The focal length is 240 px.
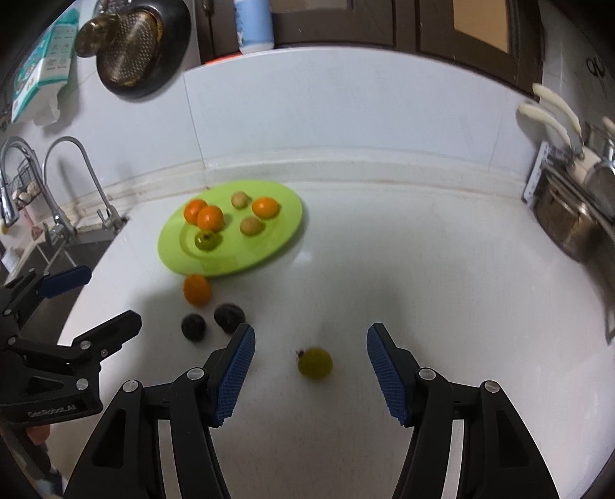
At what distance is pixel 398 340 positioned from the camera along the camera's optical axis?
0.201 meters

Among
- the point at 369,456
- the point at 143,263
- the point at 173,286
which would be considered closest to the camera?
the point at 369,456

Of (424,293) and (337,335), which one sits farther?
(424,293)

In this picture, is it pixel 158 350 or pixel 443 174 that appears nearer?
pixel 158 350

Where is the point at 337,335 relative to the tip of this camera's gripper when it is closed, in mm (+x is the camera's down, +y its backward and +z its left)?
(29, -81, -23)

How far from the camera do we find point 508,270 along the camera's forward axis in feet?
0.812

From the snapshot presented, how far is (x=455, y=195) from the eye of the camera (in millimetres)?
376

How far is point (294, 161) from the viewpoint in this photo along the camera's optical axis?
382 millimetres

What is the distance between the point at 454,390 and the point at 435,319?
0.164 m

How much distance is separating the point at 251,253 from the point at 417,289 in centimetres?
19.3

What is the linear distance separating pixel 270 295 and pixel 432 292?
0.576ft

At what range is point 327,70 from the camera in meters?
0.270

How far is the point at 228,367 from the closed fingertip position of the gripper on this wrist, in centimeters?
5.9

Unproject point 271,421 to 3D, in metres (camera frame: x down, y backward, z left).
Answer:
(0.126, -0.157, 0.032)

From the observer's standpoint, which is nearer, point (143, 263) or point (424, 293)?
point (424, 293)

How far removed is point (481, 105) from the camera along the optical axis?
0.879ft

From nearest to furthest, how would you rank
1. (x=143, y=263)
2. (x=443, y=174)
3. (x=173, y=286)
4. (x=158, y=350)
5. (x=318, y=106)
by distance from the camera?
(x=158, y=350), (x=173, y=286), (x=143, y=263), (x=318, y=106), (x=443, y=174)

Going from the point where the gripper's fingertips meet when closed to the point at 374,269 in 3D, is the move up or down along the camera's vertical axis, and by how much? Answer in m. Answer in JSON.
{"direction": "up", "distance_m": 0.030}

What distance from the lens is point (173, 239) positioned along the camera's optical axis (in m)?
0.299

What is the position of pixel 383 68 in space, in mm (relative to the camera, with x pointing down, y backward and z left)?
(-303, -259, -112)

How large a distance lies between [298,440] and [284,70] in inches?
17.84

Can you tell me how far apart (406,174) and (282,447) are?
0.436m

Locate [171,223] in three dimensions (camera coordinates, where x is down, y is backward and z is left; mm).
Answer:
(-63, -320, 218)

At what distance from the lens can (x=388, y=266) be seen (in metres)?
0.264

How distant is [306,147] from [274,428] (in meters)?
0.399

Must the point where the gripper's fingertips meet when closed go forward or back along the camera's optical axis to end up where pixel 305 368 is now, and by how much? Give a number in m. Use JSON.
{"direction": "forward", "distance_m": 0.043}

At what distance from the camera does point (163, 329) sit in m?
0.216
